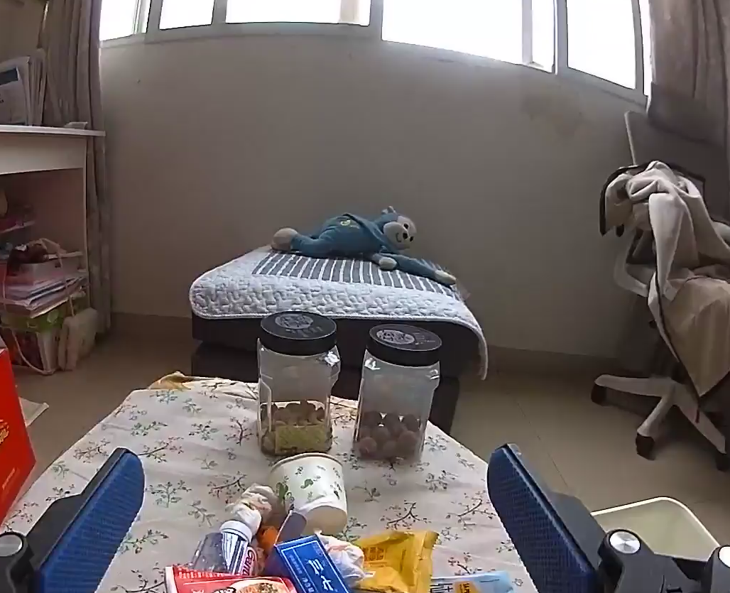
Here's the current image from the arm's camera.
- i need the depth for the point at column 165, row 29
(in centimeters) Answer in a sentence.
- The point at column 165, row 29 sits 116 centimeters from the camera.
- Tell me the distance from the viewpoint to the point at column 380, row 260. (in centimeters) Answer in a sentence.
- In camera coordinates, the point at column 380, row 260 has a depth of 105 centimeters.
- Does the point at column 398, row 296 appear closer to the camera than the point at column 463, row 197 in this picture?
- yep
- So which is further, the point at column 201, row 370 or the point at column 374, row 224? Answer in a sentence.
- Seen from the camera, of the point at column 201, row 370 and the point at column 374, row 224 the further one is the point at column 374, row 224.
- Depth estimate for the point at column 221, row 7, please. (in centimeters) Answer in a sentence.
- Relative to the camera, the point at column 221, row 7 sits at a depth of 117 centimeters.
